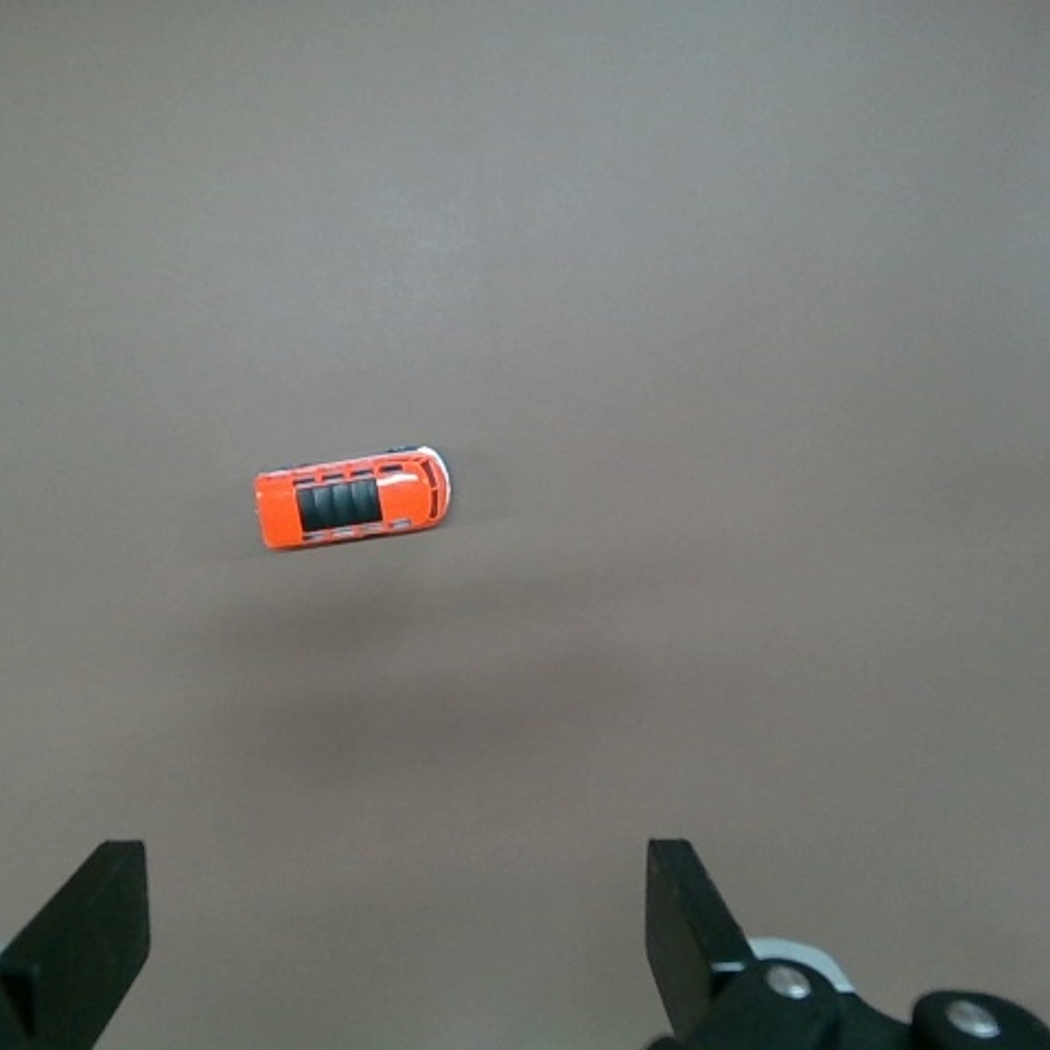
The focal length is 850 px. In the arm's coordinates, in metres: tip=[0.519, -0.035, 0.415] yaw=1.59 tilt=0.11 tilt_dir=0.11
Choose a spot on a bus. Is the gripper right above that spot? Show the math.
Bus: at (355, 502)
Going straight down, the gripper lands at: (430, 516)
Offset right in the image ≈ -0.046 m
Offset up in the image ≈ 0.012 m
Image right, in the arm's axes = (cos(yaw), sin(yaw)) = (cos(1.59), sin(1.59)) = (-0.019, 1.000)
Image up, in the arm's axes = (-sin(yaw), cos(yaw)) = (-1.000, -0.019)
Move = offset right * image right + offset up * image up = -0.046 * (-0.019, 1.000) + 0.012 * (-1.000, -0.019) = (-0.011, -0.046) m
Target = tip + move = (0.519, -0.035) + (-0.011, -0.046) = (0.508, -0.081) m
Distance to move = sqrt((-0.011)^2 + (-0.046)^2) = 0.047 m
Lined up (within 0.02 m)? 0.047 >= 0.02, so no
